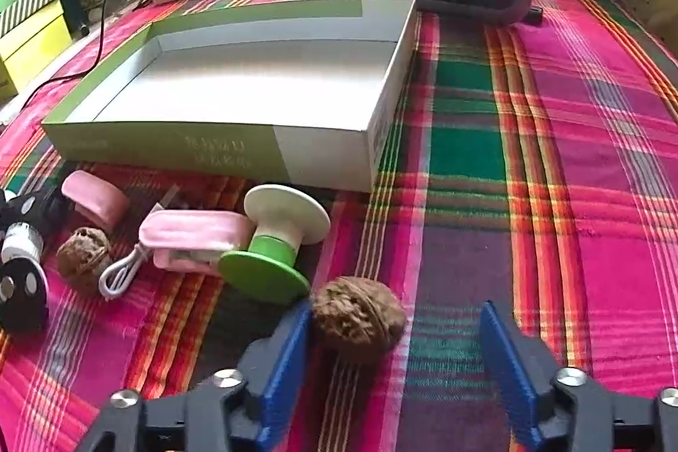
If the pink clip were nudged slightly to the left from the camera's view, would the pink clip and the walnut end up closer together or further apart?

further apart

In standard image coordinates, is the x value of the pink clip less than half the image width?

yes

Ranking the objects by how close they appear to the image's bottom edge, closest first, does the pink clip rank above the walnut?

no

